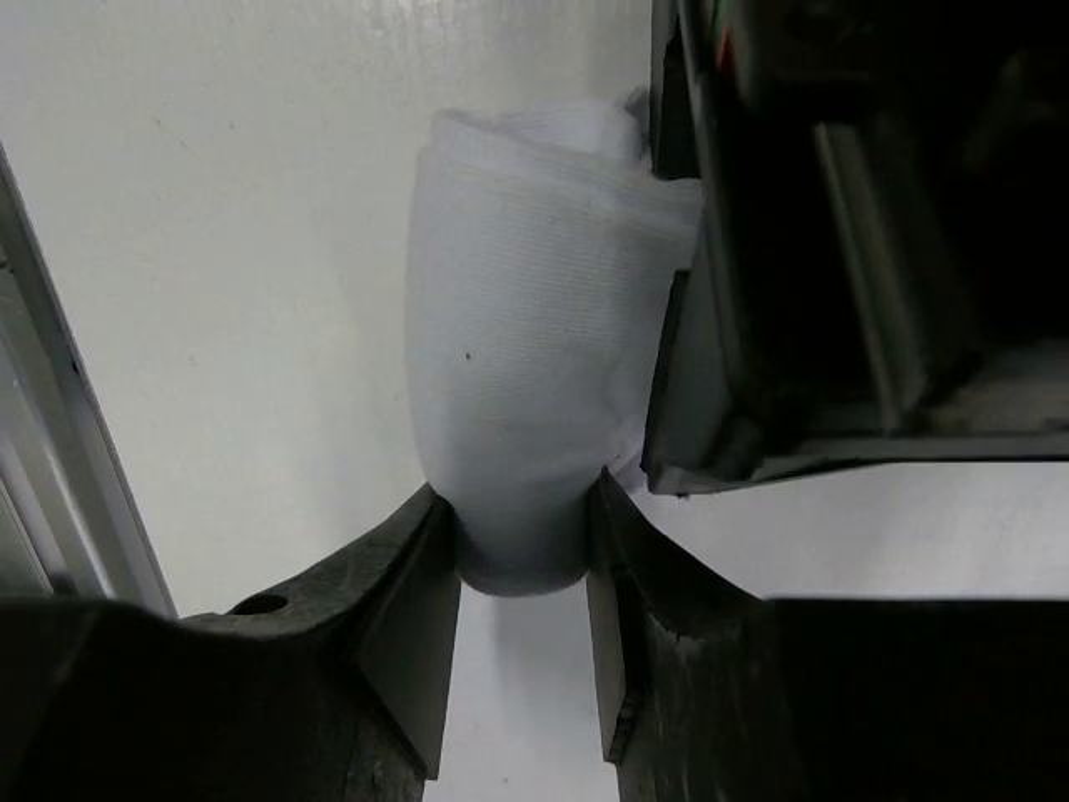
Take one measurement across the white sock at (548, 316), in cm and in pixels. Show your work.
Real size: about 8.4 cm
Endpoints: (536, 594), (558, 106)
Apparent size = sqrt((558 - 536)^2 + (594 - 106)^2) = 488 px
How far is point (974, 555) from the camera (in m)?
0.158
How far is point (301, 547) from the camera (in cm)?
17.6
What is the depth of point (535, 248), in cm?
9.4
